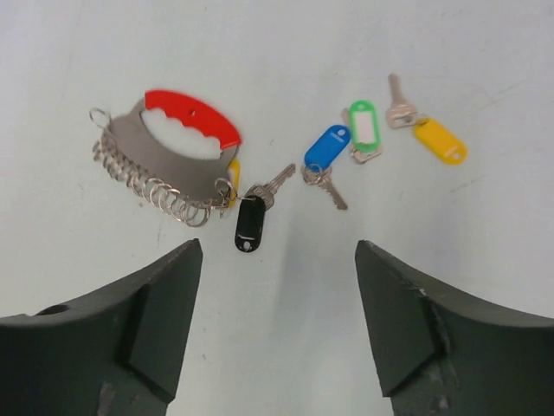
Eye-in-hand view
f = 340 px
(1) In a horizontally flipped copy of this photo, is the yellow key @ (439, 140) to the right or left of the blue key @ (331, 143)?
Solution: left
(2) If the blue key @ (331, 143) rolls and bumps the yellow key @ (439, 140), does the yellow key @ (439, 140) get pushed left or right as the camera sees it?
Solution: right
